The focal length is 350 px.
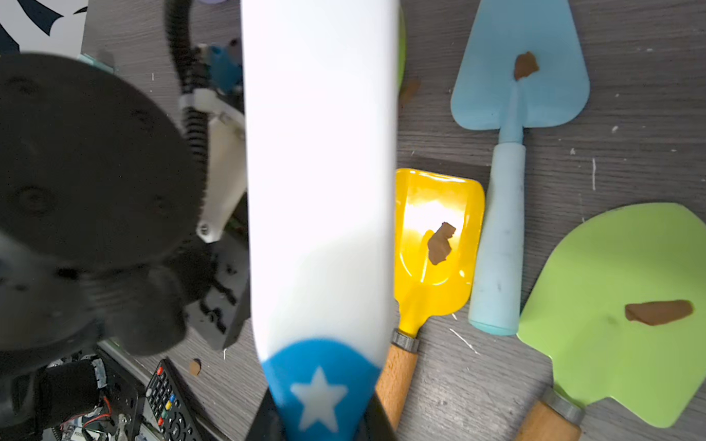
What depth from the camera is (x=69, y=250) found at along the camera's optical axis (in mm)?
72

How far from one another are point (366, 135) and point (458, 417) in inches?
8.76

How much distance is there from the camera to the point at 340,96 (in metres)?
0.06

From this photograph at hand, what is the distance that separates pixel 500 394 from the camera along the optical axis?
0.22 m

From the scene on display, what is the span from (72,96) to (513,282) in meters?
0.21

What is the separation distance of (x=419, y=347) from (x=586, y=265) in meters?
0.11

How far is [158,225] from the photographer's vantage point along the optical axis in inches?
3.54

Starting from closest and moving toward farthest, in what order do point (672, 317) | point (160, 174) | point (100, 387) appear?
point (160, 174), point (672, 317), point (100, 387)

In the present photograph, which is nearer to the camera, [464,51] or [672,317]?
[672,317]

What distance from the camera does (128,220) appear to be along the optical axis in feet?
0.28

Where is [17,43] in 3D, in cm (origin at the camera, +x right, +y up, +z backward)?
(-53.0, 26.1, -48.7)

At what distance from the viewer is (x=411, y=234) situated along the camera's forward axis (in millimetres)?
241

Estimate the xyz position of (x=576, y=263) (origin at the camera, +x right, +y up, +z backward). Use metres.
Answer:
(0.121, -0.021, -0.201)

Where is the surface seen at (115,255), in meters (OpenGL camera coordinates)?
(-0.057, -0.008, -0.079)

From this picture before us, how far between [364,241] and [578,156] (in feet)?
0.62

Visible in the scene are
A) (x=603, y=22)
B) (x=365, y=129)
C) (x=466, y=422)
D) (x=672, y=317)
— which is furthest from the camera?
(x=466, y=422)

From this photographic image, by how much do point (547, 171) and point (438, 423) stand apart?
164 millimetres

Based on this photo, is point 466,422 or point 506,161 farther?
point 466,422

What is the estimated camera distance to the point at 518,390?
21.7 cm

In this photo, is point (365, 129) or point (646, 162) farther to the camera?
point (646, 162)

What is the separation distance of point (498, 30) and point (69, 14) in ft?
2.25

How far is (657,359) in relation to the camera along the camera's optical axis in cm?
18.3

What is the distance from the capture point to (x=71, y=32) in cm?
53.5
